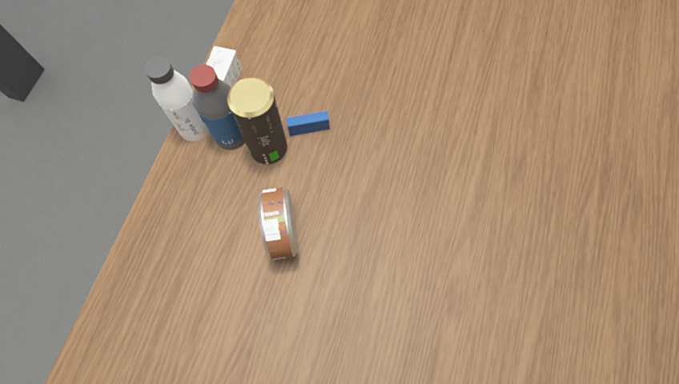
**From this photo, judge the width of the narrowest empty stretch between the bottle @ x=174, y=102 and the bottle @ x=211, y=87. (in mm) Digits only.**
8

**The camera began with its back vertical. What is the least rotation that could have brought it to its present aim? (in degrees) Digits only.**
68

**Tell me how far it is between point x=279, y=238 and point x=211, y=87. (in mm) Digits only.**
190

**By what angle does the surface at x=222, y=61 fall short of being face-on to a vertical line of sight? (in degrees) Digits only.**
0

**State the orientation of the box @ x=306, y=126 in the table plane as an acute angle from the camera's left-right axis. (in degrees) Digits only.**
11

